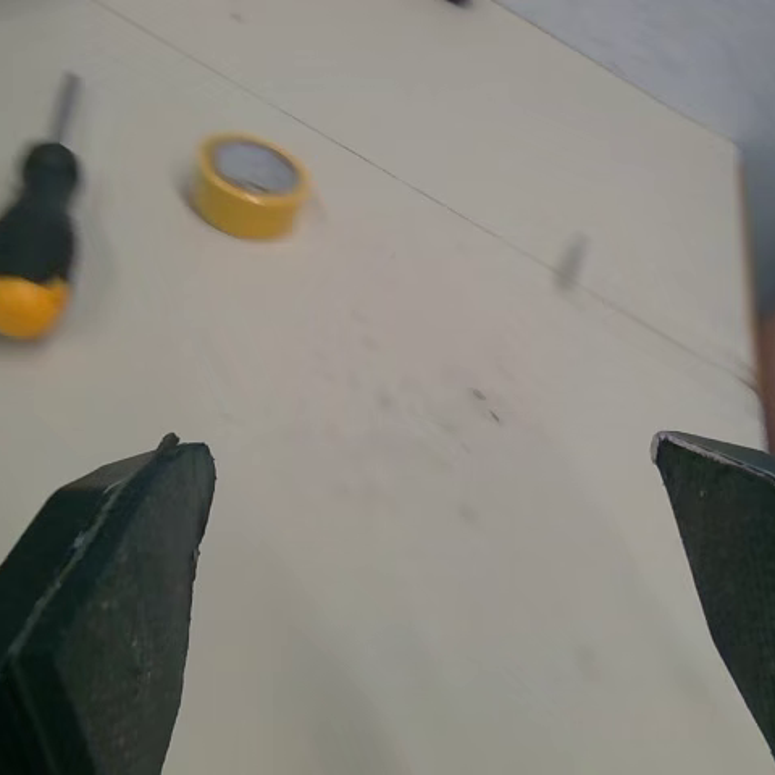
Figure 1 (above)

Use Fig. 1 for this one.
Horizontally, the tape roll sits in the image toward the left.
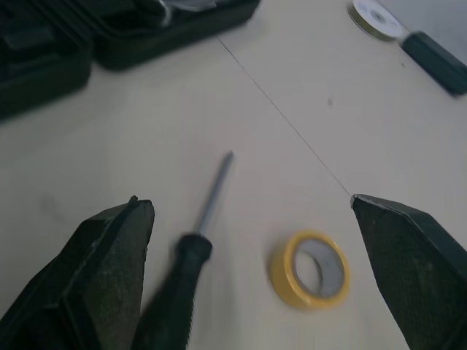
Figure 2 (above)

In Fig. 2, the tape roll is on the right.
